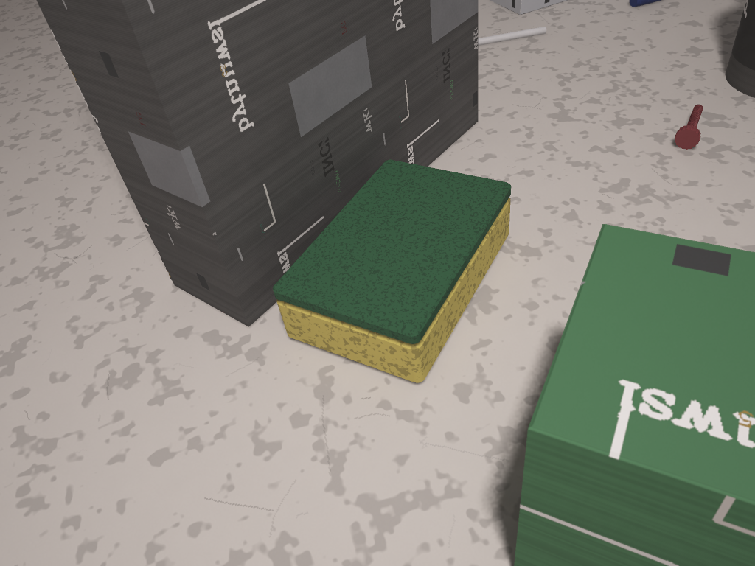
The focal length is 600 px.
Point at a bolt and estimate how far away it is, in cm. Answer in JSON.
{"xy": [690, 132], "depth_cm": 31.3}
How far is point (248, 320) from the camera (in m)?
0.260
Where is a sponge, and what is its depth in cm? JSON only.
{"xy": [397, 267], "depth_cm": 23.5}
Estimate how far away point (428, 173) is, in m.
0.279
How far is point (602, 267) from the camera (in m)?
0.154
